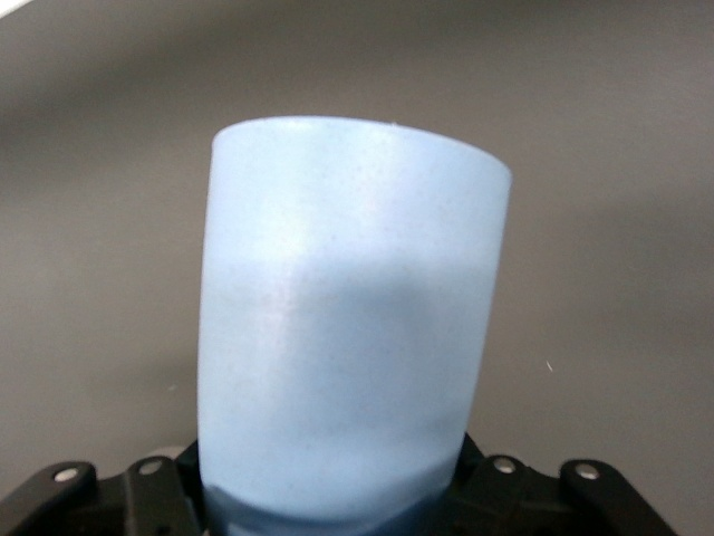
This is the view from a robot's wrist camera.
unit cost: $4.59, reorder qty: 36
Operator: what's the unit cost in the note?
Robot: The unit cost is $4.59.
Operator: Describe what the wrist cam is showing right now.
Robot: A plain, pale bluish-white cylinder, like a cup or tumbler, stands upright in the middle of the view, leaning slightly. Black gripper parts with metal fasteners show along the bottom on both sides. The background is a plain, blurry grey-brown surface.
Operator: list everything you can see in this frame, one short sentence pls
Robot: A pale bluish-white cup-like cylinder, black gripper parts with metal fasteners, and a plain grey-brown background surface.
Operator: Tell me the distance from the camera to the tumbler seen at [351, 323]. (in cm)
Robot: ~8.2 cm
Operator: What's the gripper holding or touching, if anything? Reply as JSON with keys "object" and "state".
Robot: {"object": "pale bluish-white cup-like cylinder", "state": "between the black gripper parts, looks held but contact points are hidden"}
